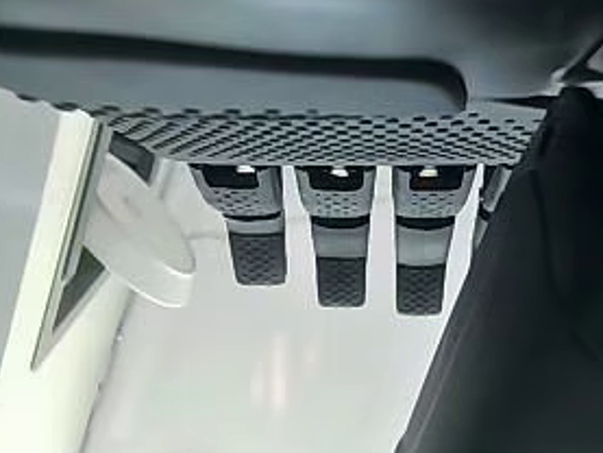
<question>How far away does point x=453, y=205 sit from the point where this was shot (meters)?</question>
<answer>Its depth is about 0.149 m.</answer>
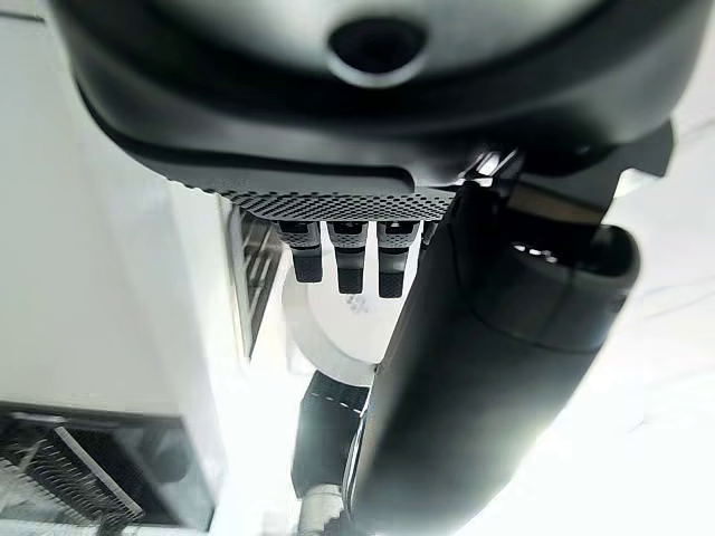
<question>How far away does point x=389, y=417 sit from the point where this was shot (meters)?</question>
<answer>Its depth is about 0.075 m.</answer>
